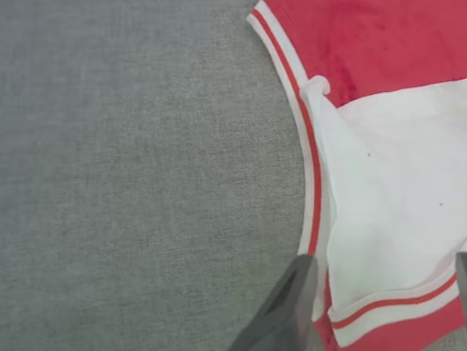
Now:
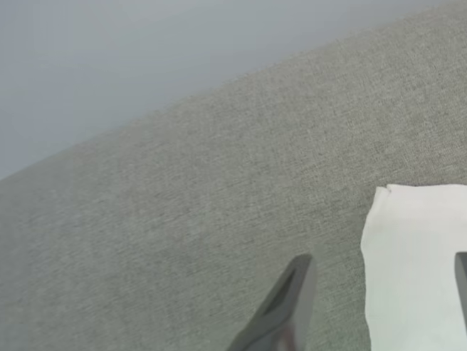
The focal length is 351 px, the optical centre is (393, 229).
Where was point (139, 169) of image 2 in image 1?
out of view
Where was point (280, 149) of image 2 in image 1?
out of view
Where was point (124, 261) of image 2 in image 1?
out of view
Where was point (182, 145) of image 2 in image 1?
out of view
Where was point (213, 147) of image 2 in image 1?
out of view
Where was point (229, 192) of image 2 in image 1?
out of view
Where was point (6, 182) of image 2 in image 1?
out of view
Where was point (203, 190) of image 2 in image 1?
out of view
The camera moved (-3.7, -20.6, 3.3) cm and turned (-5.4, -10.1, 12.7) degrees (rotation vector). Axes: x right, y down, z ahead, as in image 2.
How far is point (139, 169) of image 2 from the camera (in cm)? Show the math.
Same point in image 1: out of view, so can't triangulate
Depth ≈ 20.8 cm
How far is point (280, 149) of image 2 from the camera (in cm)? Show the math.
Same point in image 1: out of view, so can't triangulate
Depth ≈ 20.5 cm
